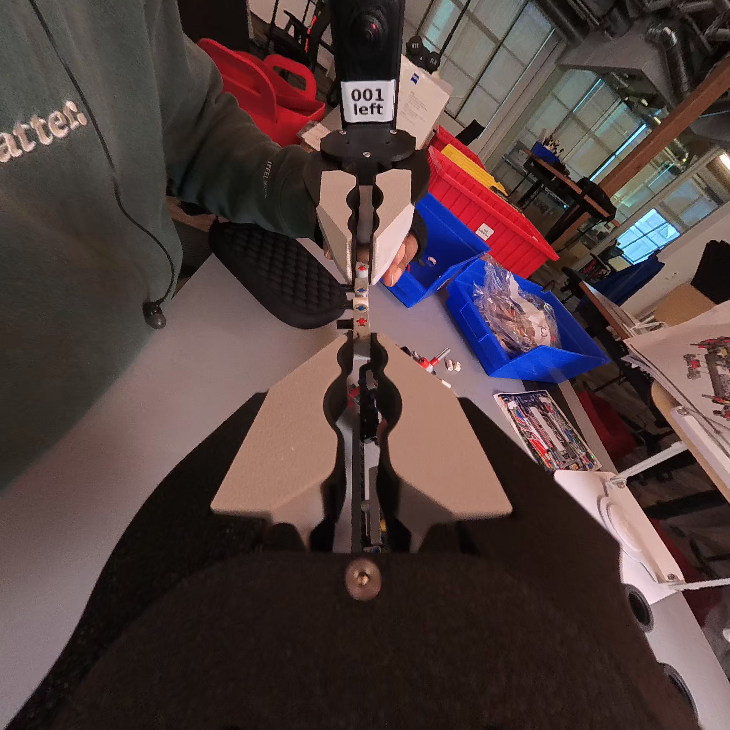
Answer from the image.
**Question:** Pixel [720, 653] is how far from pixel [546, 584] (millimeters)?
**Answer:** 2178 mm.

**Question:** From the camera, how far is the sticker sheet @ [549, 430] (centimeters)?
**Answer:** 52.8 cm.

